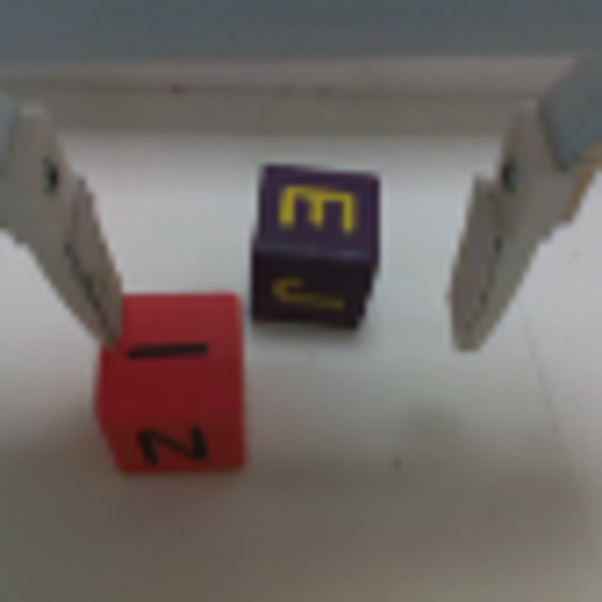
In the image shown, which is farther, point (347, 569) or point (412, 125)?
point (412, 125)

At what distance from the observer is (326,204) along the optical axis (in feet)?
0.69

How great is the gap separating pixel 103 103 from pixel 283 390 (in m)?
0.13

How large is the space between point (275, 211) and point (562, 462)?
0.345 ft

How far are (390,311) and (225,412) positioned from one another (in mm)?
78

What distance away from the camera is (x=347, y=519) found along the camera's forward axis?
19.5 centimetres

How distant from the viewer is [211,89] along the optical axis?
0.905 ft

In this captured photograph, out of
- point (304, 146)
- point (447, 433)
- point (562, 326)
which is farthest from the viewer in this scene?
point (304, 146)

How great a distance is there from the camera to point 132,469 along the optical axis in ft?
0.63

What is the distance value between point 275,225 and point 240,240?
3.8 centimetres

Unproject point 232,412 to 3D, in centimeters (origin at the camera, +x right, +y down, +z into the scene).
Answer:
(-1.7, 2.5, 17.1)

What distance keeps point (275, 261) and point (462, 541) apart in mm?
88

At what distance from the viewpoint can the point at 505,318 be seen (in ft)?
0.77

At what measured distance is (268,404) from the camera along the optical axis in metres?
0.21

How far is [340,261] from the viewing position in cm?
20.2

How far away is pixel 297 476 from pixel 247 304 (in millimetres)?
56

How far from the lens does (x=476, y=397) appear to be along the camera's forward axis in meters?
0.22

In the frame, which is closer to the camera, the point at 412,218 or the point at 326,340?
the point at 326,340

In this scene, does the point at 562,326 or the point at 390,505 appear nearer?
the point at 390,505

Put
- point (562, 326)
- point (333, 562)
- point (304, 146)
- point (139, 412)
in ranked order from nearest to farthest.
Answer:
point (139, 412) < point (333, 562) < point (562, 326) < point (304, 146)

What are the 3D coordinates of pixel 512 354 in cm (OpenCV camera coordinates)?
(6.1, 1.6, 22.7)

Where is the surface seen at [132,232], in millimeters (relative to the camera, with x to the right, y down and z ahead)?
(-55, -22, 238)

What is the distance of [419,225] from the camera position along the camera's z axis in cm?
25.1
